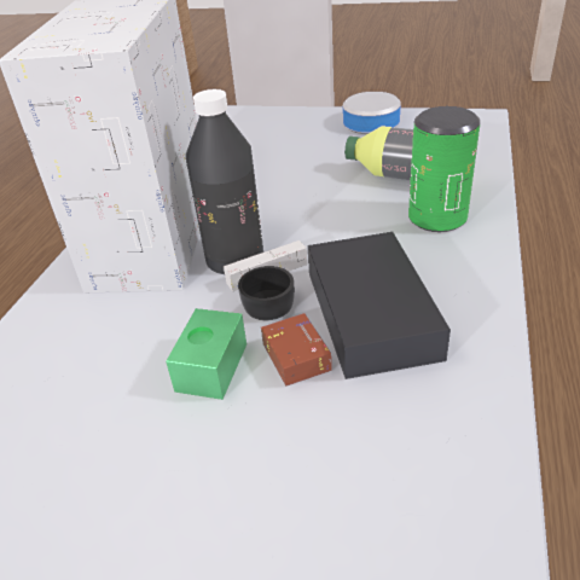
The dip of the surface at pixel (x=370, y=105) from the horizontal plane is 1 deg.
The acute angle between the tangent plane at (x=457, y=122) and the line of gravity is 89 deg.
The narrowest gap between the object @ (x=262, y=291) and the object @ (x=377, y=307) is 2.1 centimeters.
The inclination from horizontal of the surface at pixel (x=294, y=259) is 89 deg.
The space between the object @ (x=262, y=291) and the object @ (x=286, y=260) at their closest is 1.0 centimeters.
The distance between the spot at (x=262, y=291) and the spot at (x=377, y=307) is 13.6 centimeters.
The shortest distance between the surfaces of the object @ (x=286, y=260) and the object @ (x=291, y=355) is 8.7 centimeters.
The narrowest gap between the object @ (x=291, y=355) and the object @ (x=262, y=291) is 2.5 centimeters.
